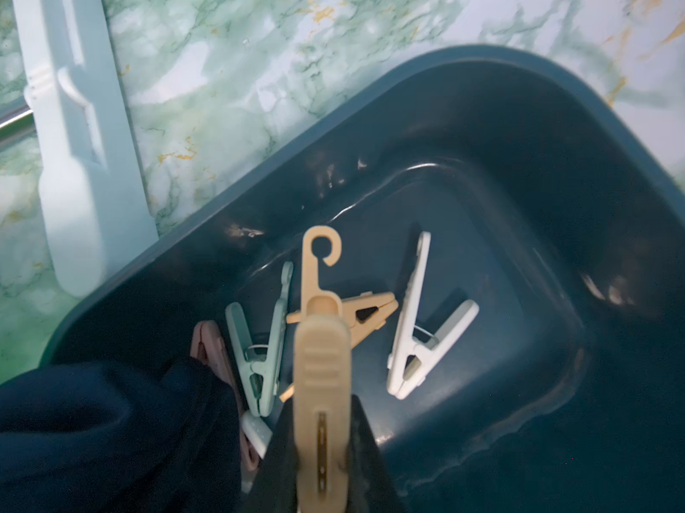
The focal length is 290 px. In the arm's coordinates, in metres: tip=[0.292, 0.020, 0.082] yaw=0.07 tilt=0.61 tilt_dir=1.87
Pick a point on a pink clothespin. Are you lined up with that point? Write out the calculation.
Pink clothespin: pixel (208, 349)
Spot straight below the gripper: (310, 414)
Offset right in the image ≈ -0.065 m
Offset up in the image ≈ 0.008 m
Image right, in the arm's axes = (cos(yaw), sin(yaw)) = (cos(0.07), sin(0.07)) = (0.998, 0.070)
Image up, in the arm's axes = (-sin(yaw), cos(yaw)) = (-0.070, 0.998)
Move = offset right × image right + offset up × image up = -0.065 × (0.998, 0.070) + 0.008 × (-0.070, 0.998) = (-0.065, 0.003) m
Goal = tip + move = (0.292, 0.020) + (-0.065, 0.003) = (0.227, 0.023) m
Length of the move = √((-0.065)² + 0.003²) = 0.065 m
Lined up (within 0.02 m)? 0.065 ≥ 0.02, so no
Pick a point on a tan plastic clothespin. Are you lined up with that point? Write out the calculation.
Tan plastic clothespin: pixel (331, 360)
Spot straight below the gripper: (310, 414)
Offset right in the image ≈ 0.010 m
Offset up in the image ≈ 0.023 m
Image right, in the arm's axes = (cos(yaw), sin(yaw)) = (cos(0.07), sin(0.07)) = (0.998, 0.070)
Image up, in the arm's axes = (-sin(yaw), cos(yaw)) = (-0.070, 0.998)
Move = offset right × image right + offset up × image up = 0.010 × (0.998, 0.070) + 0.023 × (-0.070, 0.998) = (0.008, 0.024) m
Goal = tip + move = (0.292, 0.020) + (0.008, 0.024) = (0.300, 0.044) m
Length of the move = √(0.008² + 0.024²) = 0.025 m
Lined up (within 0.02 m)? 0.025 ≥ 0.02, so no
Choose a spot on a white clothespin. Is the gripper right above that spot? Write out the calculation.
White clothespin: pixel (405, 376)
Spot straight below the gripper: (310, 414)
Offset right in the image ≈ 0.039 m
Offset up in the image ≈ -0.002 m
Image right, in the arm's axes = (cos(yaw), sin(yaw)) = (cos(0.07), sin(0.07)) = (0.998, 0.070)
Image up, in the arm's axes = (-sin(yaw), cos(yaw)) = (-0.070, 0.998)
Move = offset right × image right + offset up × image up = 0.039 × (0.998, 0.070) + (-0.002) × (-0.070, 0.998) = (0.039, 0.001) m
Goal = tip + move = (0.292, 0.020) + (0.039, 0.001) = (0.331, 0.021) m
Length of the move = √(0.039² + 0.001²) = 0.039 m
Lined up (within 0.02 m)? 0.039 ≥ 0.02, so no
